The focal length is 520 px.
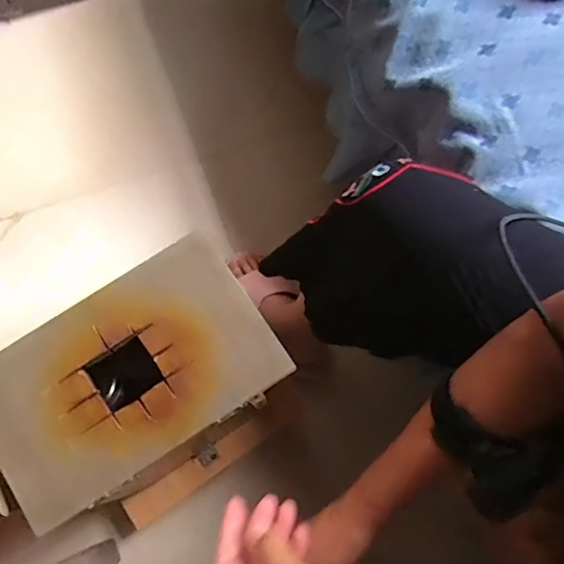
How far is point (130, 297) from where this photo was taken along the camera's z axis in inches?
24.35

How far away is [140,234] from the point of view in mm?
1015

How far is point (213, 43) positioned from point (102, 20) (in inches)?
11.37

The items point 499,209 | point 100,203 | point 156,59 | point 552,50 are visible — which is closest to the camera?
point 499,209

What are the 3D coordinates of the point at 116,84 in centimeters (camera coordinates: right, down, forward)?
(-36.9, -43.2, 121.9)

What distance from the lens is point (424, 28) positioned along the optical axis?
610 mm

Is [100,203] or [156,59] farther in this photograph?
[156,59]

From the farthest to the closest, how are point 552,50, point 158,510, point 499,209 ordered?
1. point 158,510
2. point 552,50
3. point 499,209

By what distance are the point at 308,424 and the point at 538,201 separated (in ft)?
1.709

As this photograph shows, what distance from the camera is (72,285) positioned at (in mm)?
972

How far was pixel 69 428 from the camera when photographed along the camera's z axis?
0.575 m

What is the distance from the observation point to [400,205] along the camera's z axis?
1.722 ft

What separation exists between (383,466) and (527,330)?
6.39 inches

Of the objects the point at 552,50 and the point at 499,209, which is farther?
the point at 552,50

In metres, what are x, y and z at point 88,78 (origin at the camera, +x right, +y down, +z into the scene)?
(-0.428, -0.443, 1.215)

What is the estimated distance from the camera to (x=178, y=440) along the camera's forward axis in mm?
573

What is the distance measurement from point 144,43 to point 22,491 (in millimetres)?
961

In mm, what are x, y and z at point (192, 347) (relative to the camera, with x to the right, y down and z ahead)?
(-102, 79, 592)

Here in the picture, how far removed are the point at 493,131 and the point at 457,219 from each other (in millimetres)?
131

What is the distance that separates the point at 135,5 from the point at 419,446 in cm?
111.6

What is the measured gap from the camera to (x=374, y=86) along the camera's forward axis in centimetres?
64.5

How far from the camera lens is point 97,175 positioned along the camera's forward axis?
124.0cm
